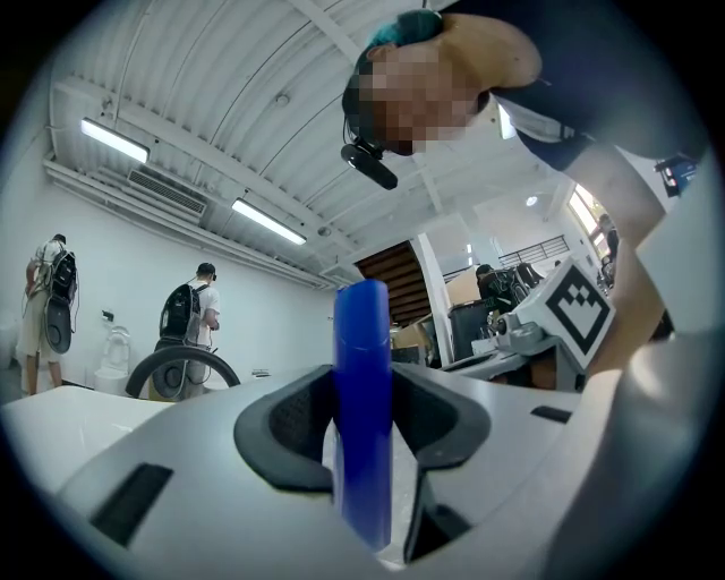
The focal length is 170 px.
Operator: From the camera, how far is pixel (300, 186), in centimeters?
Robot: approximately 192.9 cm
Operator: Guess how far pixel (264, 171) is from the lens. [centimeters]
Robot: approximately 163.7 cm
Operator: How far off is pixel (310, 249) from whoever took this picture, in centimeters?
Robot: approximately 304.1 cm
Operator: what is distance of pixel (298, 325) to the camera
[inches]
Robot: approximately 134.9 in
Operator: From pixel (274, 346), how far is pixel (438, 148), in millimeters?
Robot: approximately 3897 mm
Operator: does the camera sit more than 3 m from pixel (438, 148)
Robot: nope
